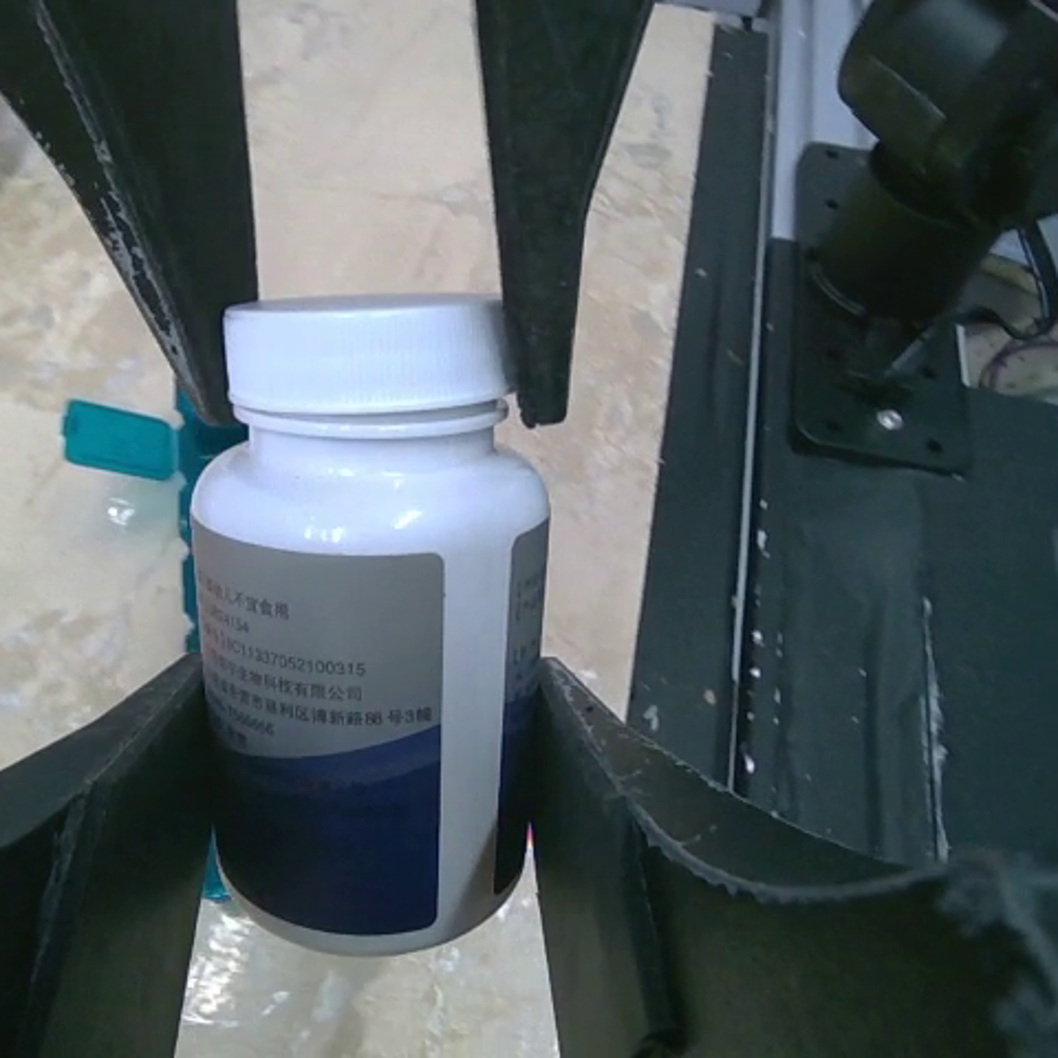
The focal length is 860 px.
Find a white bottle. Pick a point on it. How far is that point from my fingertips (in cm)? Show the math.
Where the fingertips would meet: pixel (374, 678), depth ≈ 14.8 cm
White bottle: pixel (364, 552), depth ≈ 10.1 cm
Ahead = object depth − fingertip depth = 10.1 − 14.8 = -4.7 cm
Right of the fingertips ≈ 0.1 cm
Down from the fingertips ≈ -2.2 cm
Total distance = √(ahead² + right² + down²) = √((-4.7)² + 0.1² + (-2.2)²) = 5.2 cm
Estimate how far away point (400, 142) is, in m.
0.450
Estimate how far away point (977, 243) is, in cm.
33.3
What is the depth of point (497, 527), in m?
0.107
